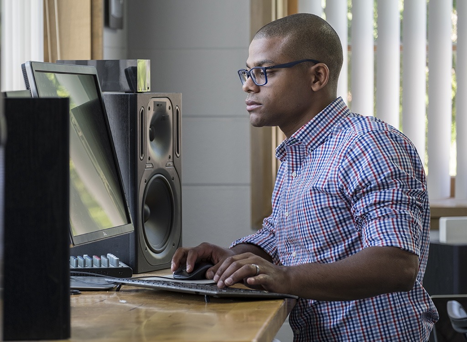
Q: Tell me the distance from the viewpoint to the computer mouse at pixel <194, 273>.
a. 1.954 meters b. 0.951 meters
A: a
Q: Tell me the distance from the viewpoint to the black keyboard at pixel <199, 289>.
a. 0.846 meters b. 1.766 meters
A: b
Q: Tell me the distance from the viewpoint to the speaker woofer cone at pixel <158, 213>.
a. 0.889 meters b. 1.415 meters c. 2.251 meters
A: c
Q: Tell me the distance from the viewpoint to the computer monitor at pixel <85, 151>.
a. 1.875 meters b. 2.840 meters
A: a
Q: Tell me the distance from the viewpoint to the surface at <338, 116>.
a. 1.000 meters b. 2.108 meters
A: b
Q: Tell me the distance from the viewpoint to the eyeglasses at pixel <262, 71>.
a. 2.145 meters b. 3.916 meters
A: a
